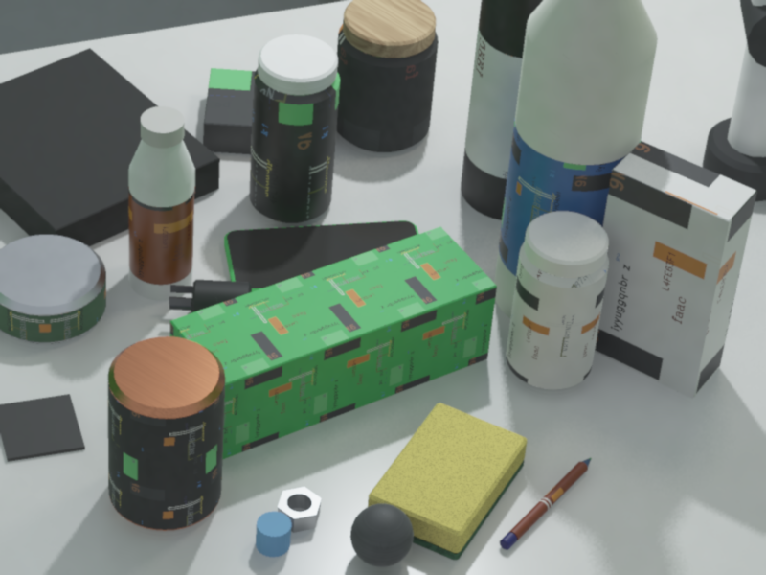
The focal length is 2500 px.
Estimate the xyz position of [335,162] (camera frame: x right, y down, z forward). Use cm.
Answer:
(-3.6, -9.6, 192.6)

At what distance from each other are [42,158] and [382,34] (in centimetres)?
27.0

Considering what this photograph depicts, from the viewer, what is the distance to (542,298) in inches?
66.56

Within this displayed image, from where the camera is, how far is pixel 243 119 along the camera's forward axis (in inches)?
75.29

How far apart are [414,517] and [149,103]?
46.3 centimetres

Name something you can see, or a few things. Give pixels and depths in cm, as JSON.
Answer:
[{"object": "jar", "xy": [294, 128], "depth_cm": 180.1}, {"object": "sponge", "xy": [451, 477], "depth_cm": 164.1}]

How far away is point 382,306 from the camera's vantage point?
169.8cm

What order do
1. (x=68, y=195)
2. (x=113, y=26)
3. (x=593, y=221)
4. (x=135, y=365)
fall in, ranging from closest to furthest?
(x=135, y=365) → (x=593, y=221) → (x=68, y=195) → (x=113, y=26)

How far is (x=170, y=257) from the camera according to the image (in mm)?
1767

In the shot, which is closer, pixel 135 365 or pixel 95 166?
pixel 135 365

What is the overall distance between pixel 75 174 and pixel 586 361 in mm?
406

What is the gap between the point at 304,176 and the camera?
183.2 centimetres

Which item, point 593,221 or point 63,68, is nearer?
point 593,221

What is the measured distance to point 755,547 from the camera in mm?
1648

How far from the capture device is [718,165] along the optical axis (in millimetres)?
1913

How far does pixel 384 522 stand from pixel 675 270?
0.276 m

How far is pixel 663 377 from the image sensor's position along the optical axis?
1756 millimetres

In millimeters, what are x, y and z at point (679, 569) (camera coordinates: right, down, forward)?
(193, 183, 1628)
